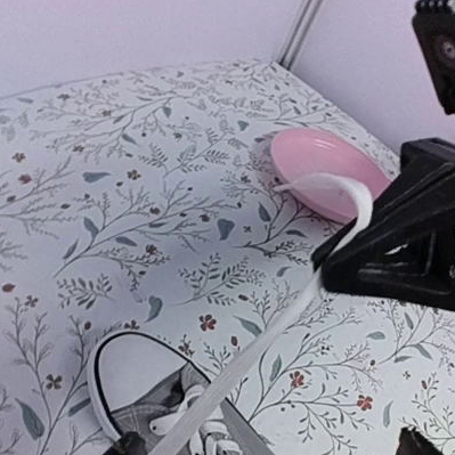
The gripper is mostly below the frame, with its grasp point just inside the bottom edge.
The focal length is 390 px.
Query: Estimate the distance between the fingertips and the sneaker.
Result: Around 0.177 m
